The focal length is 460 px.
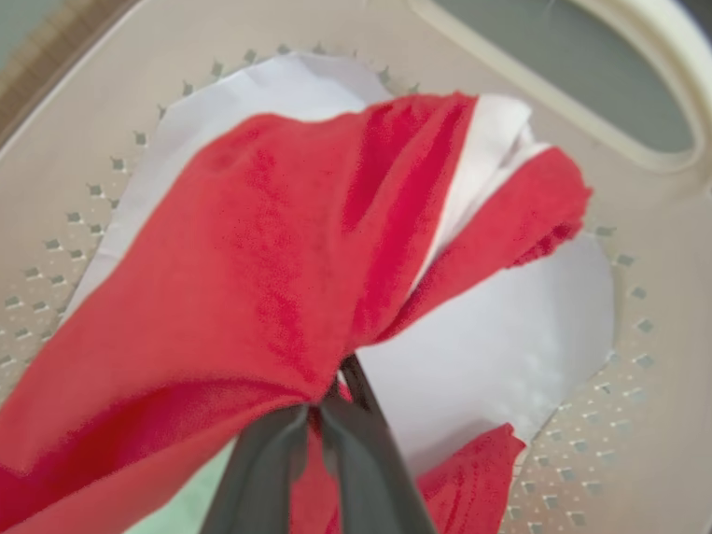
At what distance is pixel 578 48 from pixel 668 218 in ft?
0.658

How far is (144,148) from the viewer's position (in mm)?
167

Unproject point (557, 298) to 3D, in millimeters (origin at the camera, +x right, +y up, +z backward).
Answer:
(84, -14, -200)

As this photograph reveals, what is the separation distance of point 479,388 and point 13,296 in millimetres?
187

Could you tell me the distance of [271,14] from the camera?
156 mm

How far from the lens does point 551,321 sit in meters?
0.203

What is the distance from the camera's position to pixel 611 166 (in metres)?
0.152

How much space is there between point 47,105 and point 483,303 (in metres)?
0.173

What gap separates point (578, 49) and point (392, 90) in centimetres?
19.0

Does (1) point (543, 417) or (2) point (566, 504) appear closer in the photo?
(2) point (566, 504)

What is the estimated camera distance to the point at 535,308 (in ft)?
0.663

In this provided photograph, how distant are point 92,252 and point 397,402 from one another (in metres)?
0.140

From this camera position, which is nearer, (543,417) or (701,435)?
(701,435)

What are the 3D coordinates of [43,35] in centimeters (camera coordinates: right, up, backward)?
(-8.1, 6.1, -11.3)

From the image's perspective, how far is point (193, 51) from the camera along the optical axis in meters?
0.156

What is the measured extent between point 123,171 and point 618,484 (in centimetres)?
21.1

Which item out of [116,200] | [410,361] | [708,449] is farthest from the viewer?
[410,361]

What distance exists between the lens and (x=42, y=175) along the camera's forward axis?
13.4 centimetres

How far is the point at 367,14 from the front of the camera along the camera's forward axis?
0.153 metres

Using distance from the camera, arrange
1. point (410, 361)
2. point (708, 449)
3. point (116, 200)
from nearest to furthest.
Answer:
point (708, 449)
point (116, 200)
point (410, 361)

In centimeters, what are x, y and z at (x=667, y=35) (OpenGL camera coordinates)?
(7.2, 5.4, -11.6)

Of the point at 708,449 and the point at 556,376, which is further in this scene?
the point at 556,376

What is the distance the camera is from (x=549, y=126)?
0.508ft
